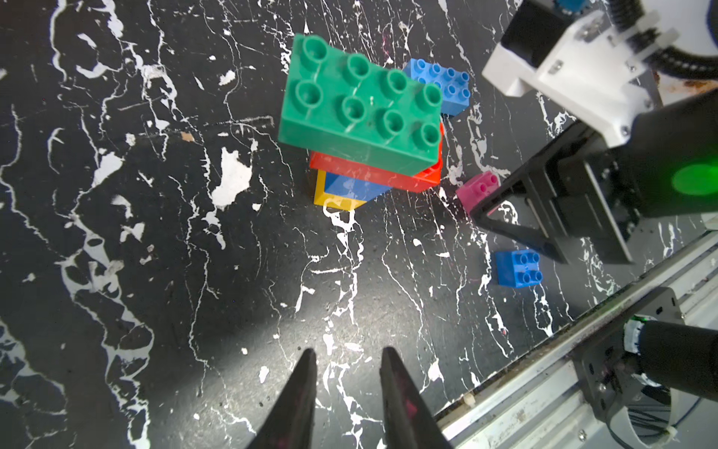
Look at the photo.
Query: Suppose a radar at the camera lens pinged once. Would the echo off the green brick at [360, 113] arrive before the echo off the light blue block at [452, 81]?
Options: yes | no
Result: yes
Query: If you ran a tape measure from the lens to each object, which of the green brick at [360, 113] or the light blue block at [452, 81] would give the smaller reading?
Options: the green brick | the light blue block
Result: the green brick
